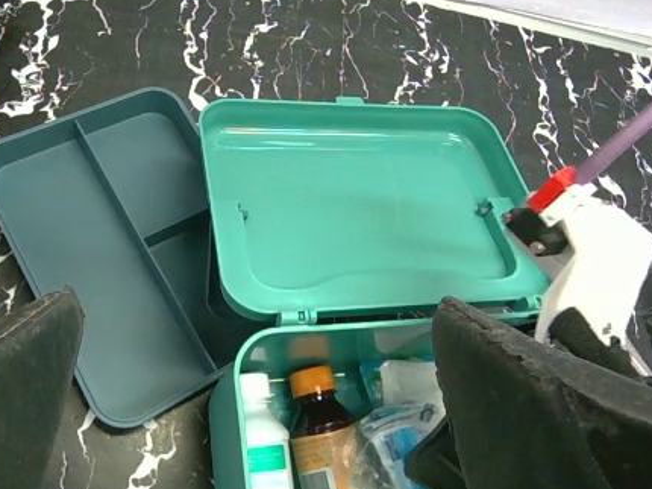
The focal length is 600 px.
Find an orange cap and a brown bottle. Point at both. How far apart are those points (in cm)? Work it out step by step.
Orange cap: pixel (310, 380), depth ~ 38.3 cm
Brown bottle: pixel (323, 425), depth ~ 36.6 cm
Difference across the image ~ 2.5 cm
Depth difference = 38.3 - 36.6 = 1.7 cm
Straight-line distance = sqrt(difference across the image**2 + depth difference**2) = sqrt(2.5**2 + 1.7**2) = 3.0 cm
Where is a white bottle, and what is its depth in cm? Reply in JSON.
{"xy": [266, 436], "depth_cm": 35.4}
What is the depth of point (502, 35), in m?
0.601
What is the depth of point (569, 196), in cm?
25.3
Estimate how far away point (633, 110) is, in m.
0.601
